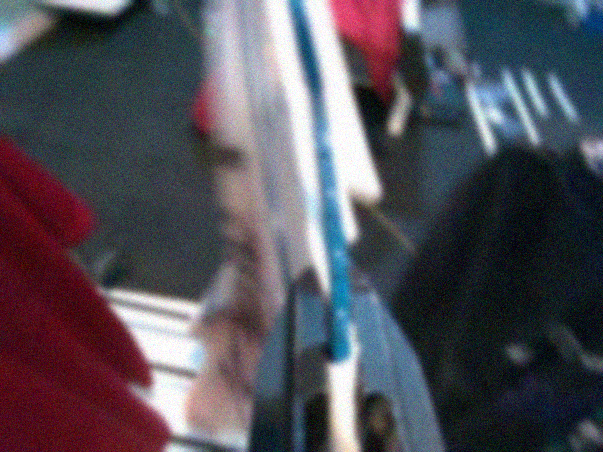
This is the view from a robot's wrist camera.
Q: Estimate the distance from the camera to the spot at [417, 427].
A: 0.063 meters
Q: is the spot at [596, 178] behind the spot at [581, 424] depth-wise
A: no
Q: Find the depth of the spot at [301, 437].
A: 0.069 meters
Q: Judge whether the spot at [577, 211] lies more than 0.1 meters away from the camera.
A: yes
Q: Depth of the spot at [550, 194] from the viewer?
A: 0.254 meters
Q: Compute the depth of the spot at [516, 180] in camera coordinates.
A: 0.277 meters
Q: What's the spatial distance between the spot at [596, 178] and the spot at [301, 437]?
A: 0.251 meters
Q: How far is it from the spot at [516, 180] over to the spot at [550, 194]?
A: 0.028 meters
